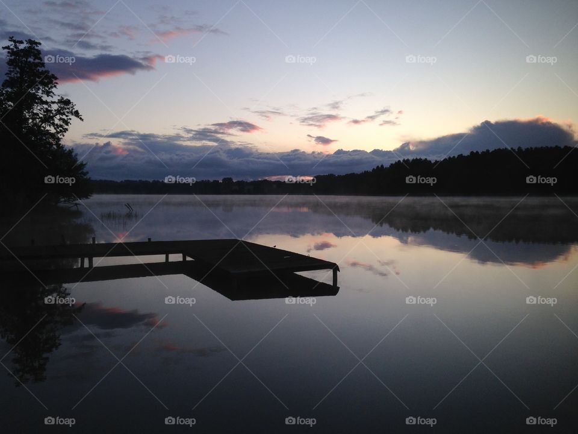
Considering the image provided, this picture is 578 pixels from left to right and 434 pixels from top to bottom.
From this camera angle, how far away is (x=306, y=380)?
26.1 ft

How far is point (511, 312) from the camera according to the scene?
41.3ft

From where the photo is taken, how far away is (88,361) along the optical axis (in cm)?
861

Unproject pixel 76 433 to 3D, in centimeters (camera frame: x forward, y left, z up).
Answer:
(613, 295, -300)

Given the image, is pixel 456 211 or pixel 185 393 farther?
pixel 456 211

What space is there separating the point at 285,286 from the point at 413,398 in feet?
30.4

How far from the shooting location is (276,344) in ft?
32.5

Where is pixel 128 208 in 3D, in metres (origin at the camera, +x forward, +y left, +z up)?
(76.00, 27.62, 1.50)

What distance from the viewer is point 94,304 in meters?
13.1

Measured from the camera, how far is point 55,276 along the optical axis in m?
17.5

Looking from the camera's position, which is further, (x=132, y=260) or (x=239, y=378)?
(x=132, y=260)

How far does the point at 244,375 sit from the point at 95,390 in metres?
2.53

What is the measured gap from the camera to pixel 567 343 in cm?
1007

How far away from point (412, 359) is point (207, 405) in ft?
14.2

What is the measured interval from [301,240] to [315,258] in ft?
46.0

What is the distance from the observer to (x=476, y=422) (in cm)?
658

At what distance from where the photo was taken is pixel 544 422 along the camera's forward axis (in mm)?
6613

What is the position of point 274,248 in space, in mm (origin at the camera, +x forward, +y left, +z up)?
(20766, 665, -1486)

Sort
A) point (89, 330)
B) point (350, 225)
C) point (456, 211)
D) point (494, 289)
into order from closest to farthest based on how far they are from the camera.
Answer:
1. point (89, 330)
2. point (494, 289)
3. point (350, 225)
4. point (456, 211)

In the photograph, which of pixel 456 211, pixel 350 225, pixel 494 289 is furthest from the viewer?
pixel 456 211

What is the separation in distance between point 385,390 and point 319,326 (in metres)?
3.71

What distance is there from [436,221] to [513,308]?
119 feet

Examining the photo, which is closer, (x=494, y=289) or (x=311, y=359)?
(x=311, y=359)
